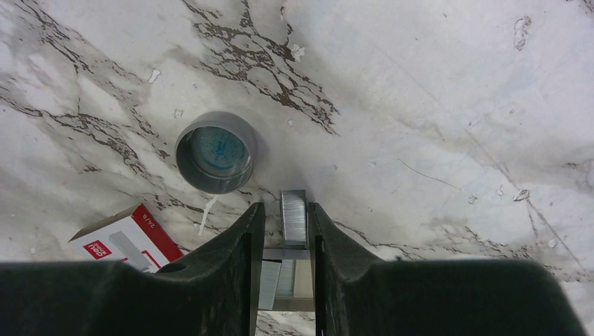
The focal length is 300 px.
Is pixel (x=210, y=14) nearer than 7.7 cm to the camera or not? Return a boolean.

false

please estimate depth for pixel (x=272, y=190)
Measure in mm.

148 mm

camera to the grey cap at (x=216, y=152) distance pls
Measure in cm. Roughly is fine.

13 cm

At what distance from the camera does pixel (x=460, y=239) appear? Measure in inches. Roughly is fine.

6 in

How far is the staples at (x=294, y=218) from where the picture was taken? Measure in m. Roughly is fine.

0.15 m

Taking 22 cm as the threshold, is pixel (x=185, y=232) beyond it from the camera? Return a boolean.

false

